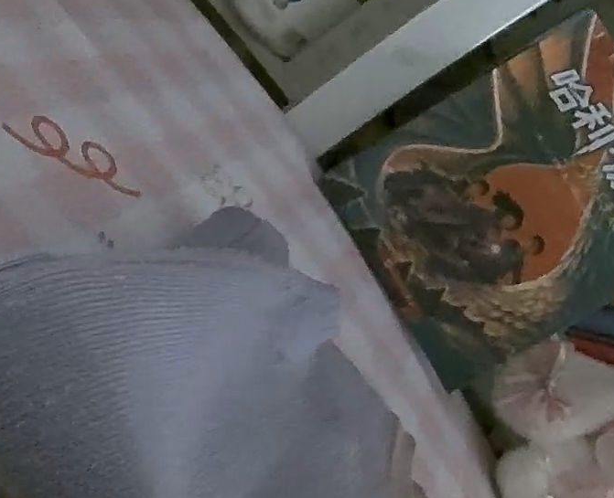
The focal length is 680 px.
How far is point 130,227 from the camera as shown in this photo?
0.822 ft

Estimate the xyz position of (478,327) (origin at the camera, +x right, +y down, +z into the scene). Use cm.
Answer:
(11.0, 4.6, 42.7)

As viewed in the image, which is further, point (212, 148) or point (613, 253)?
point (613, 253)

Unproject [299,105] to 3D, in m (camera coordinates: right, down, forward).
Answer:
(-0.002, -0.101, 0.476)

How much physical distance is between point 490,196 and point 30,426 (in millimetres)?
364

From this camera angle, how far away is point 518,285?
42.4 centimetres

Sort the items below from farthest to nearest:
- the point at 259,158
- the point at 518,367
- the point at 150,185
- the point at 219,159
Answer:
the point at 518,367 > the point at 259,158 > the point at 219,159 > the point at 150,185

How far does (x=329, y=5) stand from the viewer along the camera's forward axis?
0.517 meters

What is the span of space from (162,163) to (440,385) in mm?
250

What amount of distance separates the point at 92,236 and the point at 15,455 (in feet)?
0.417

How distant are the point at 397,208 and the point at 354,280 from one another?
0.201ft

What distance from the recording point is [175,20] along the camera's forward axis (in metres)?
0.422

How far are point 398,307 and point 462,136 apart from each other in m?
0.119

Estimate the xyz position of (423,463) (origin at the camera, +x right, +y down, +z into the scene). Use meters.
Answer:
(0.067, 0.115, 0.363)

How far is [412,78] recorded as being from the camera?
44.8 cm

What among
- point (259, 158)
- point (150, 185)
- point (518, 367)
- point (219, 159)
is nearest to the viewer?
point (150, 185)

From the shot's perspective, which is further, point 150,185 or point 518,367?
point 518,367

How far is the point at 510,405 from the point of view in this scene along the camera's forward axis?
45.5 cm

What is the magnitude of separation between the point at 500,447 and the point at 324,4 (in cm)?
35.2

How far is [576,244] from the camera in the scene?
1.367 feet

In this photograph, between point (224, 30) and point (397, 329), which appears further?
point (224, 30)

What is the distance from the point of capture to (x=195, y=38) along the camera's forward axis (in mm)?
430

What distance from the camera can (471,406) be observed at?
479 mm
